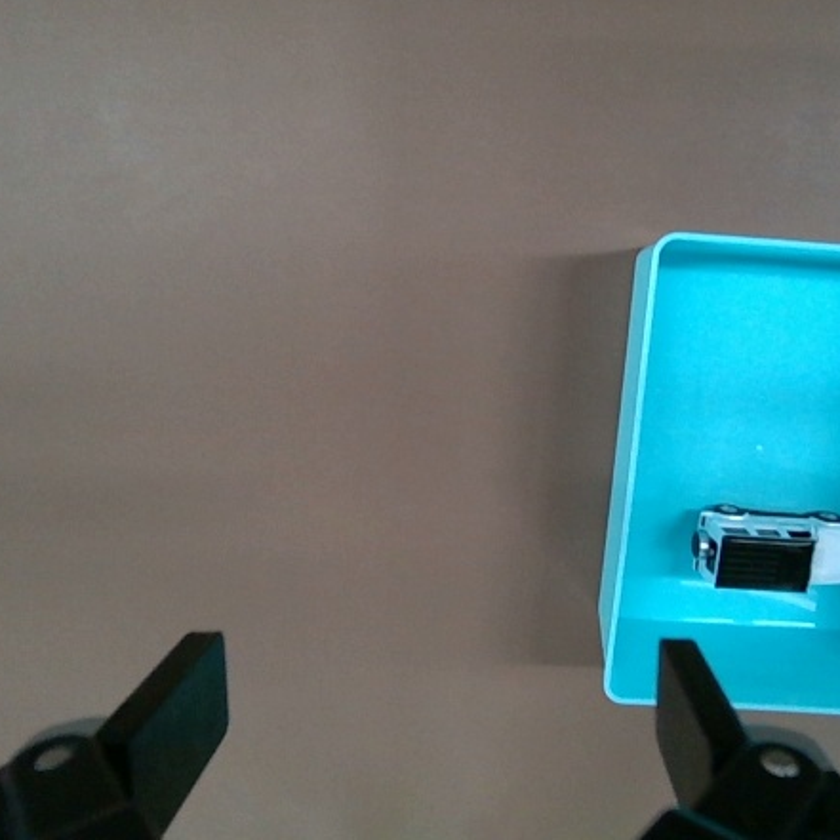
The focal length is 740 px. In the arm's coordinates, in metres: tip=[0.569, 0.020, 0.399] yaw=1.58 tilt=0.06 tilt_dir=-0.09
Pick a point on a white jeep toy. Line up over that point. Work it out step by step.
White jeep toy: pixel (778, 551)
Spot straight below the gripper: (479, 375)
Gap right in the picture ~ 0.210 m
Gap up in the picture ~ -0.121 m
Picture right, in the arm's axes = (cos(yaw), sin(yaw)) = (cos(1.58), sin(1.58)) = (-0.009, 1.000)
Picture up, in the arm's axes = (-sin(yaw), cos(yaw)) = (-1.000, -0.009)
Move = gap right * picture right + gap up * picture up = 0.210 * (-0.009, 1.000) + (-0.121) * (-1.000, -0.009) = (0.119, 0.211) m
New position = tip + move = (0.569, 0.020) + (0.119, 0.211) = (0.688, 0.231) m
Distance to move = sqrt(0.119**2 + 0.211**2) = 0.242 m
Lined up before the move (within 0.02 m)? 0.242 >= 0.02, so no
